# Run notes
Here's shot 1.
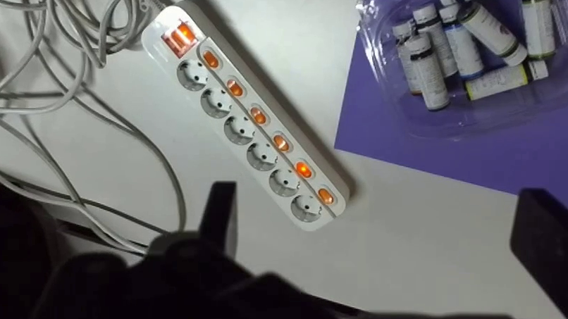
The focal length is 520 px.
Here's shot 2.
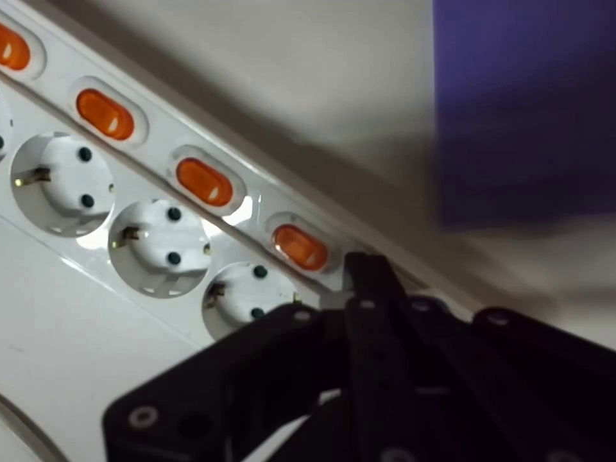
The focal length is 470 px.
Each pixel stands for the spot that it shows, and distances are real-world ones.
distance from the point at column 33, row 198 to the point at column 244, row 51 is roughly 10.2 cm
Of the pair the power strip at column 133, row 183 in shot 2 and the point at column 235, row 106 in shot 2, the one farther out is the point at column 235, row 106 in shot 2.
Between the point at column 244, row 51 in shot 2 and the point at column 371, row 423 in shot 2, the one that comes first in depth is the point at column 371, row 423 in shot 2.
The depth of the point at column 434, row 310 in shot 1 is 70.1 cm.
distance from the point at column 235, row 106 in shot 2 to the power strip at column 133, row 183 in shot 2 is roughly 5.5 cm
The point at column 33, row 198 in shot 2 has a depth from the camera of 17.8 cm.
